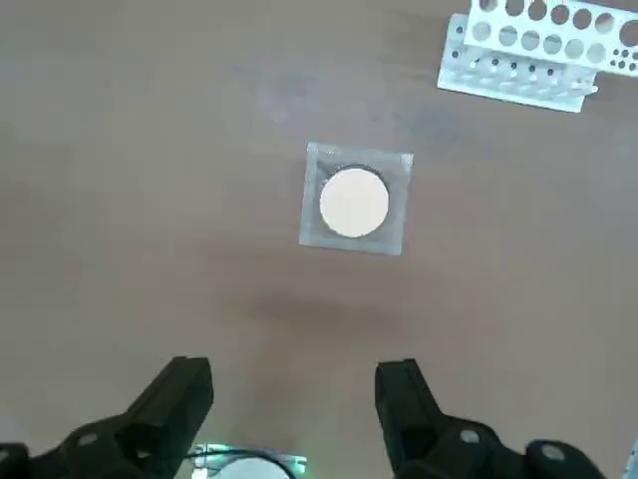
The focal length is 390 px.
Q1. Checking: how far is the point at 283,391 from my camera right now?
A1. roughly 0.665 m

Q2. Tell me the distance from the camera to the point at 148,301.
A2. roughly 0.630 m

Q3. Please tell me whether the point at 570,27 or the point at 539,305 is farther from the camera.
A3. the point at 539,305

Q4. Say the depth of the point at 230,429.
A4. roughly 0.679 m

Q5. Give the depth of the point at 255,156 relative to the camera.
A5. roughly 0.584 m

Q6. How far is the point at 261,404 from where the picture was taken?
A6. roughly 0.669 m

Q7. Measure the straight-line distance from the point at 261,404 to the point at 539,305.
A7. roughly 0.500 m

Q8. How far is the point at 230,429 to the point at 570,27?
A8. roughly 0.780 m

